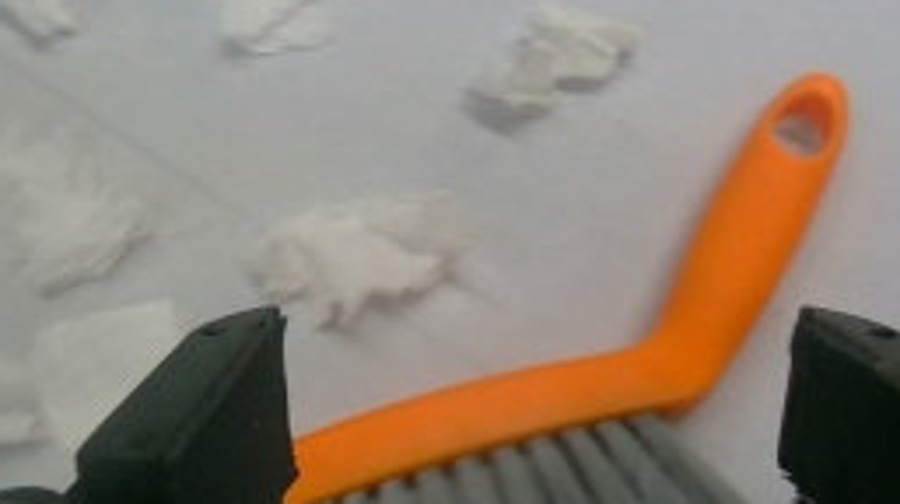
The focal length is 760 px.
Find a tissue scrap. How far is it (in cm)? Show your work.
Position in the image: (351, 253)
Edge pixels: (265, 290), (463, 212)
Apparent size = √((463 − 265)² + (290 − 212)²) = 213 px
Actual size ≈ 5.5 cm
Depth = focal length × actual size / apparent size = 760 × 5.5 / 213 = 19.6 cm
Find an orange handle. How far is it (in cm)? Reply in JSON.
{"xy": [450, 425], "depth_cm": 16.2}
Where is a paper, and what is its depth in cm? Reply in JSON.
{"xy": [576, 43], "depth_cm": 23.1}
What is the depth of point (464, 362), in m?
0.185
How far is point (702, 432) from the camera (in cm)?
17.7
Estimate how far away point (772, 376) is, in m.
0.183
